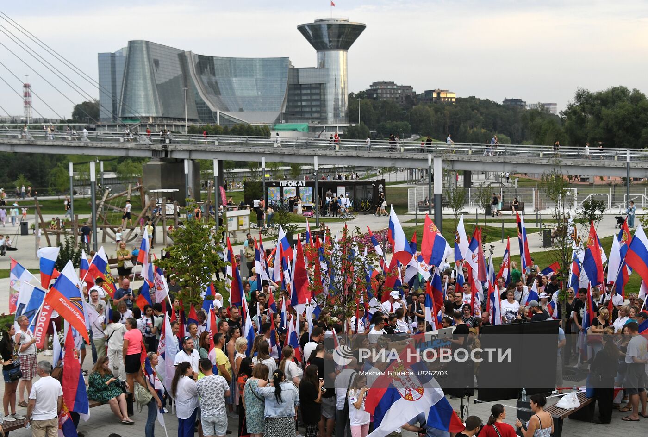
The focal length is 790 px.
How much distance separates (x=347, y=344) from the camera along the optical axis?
11.5 m

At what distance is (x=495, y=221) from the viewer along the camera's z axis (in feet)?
143

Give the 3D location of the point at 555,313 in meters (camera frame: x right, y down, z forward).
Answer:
(4.42, 1.82, 15.10)

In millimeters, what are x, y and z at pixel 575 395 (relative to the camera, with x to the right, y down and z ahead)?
(3536, 2487, 11117)

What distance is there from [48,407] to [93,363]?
16.7ft

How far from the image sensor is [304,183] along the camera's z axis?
4838 cm

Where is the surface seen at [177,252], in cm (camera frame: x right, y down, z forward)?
(-302, 70, 1634)

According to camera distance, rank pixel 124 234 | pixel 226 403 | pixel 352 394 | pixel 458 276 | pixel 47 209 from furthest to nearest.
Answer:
pixel 47 209
pixel 124 234
pixel 458 276
pixel 226 403
pixel 352 394

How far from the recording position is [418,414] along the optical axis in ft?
31.3

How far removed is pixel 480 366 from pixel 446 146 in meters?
39.3

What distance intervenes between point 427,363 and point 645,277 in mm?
6333

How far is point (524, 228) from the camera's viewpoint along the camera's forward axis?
736 inches

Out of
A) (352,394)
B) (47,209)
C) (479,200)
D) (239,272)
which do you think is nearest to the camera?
(352,394)

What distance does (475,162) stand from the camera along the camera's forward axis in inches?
1905

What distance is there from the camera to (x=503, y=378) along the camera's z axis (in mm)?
11281

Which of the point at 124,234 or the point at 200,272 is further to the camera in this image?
the point at 124,234

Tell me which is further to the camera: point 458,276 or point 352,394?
point 458,276

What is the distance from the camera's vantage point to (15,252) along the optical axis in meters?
34.2

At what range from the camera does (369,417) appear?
980 cm

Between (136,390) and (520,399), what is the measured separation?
5.41 m

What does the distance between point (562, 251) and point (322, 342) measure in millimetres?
6213

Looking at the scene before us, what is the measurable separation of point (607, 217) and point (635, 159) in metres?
4.08
